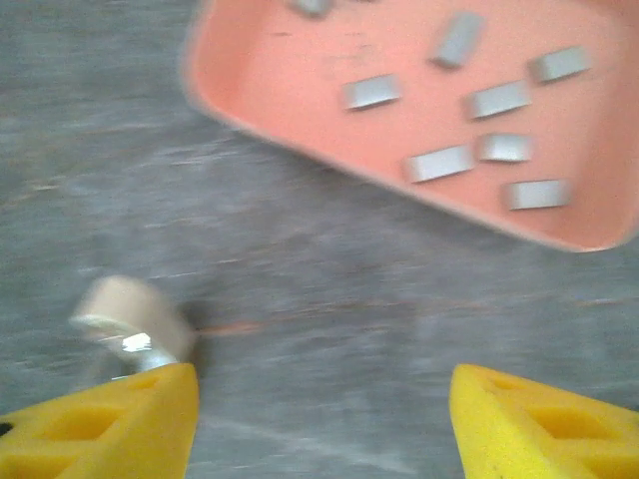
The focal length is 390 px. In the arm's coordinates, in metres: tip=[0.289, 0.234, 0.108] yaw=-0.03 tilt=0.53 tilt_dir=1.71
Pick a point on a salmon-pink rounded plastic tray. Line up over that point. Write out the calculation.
Salmon-pink rounded plastic tray: pixel (267, 69)
Going straight down, the gripper lands at: (343, 324)
Offset right in the image ≈ -0.038 m
Offset up in the image ≈ 0.125 m
Image right, in the arm's axes = (cos(yaw), sin(yaw)) = (cos(-0.03), sin(-0.03)) = (1.000, -0.030)
Image up, in the arm's axes = (-sin(yaw), cos(yaw)) = (0.030, 1.000)
Move = offset right × image right + offset up × image up = -0.038 × (1.000, -0.030) + 0.125 × (0.030, 1.000) = (-0.034, 0.126) m
Target = tip + move = (0.289, 0.234) + (-0.034, 0.126) = (0.255, 0.360) m
Distance to move = √((-0.034)² + 0.126²) = 0.131 m
Lined up already (within 0.02 m)? 0.131 ≥ 0.02, so no
